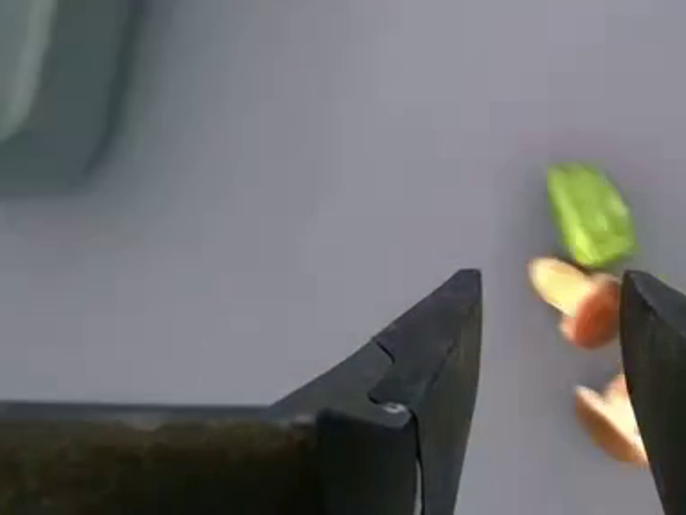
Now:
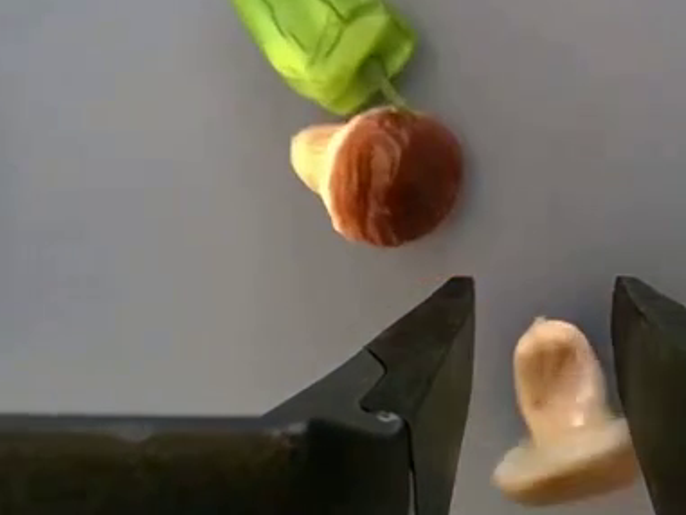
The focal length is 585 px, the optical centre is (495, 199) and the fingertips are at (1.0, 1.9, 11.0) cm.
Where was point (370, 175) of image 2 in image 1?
[599, 313]
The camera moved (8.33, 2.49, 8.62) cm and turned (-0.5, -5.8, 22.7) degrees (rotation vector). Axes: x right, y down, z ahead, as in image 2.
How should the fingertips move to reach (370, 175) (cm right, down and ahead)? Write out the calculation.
Match in image 1: (599, 313)
Lens distortion: small
Without the rotation = (599, 313) rotated by (0.5, 5.8, -22.7) degrees = (696, 249)
Parallax in x = 696 - 370 = 326 px
Pixels from centre = 696 - 495 = 201 px
Depth = (focal length * move right - pixels from centre * move ahead) / parallax = (585 * 8.33 - 201 * 8.62) / 326 = (4873.05 - 1732.62) / 326 = 3140.43 / 326 = 9.6 cm
Right of the camera = (x - centre x) * depth / focal length = (370 - 495) * 9.6 / 585 = -2.1 cm
Down from the camera = (y - centre y) * depth / focal length = (175 - 199) * 9.6 / 585 = -0.4 cm
From the fingertips = (right, down, depth) - fingertips = (-2.1, -0.4, 9.6) - (1.0, 1.9, 11.0) = (-3.1, -2.3, -1.4) cm
Would the fingertips close on that exact spot? no
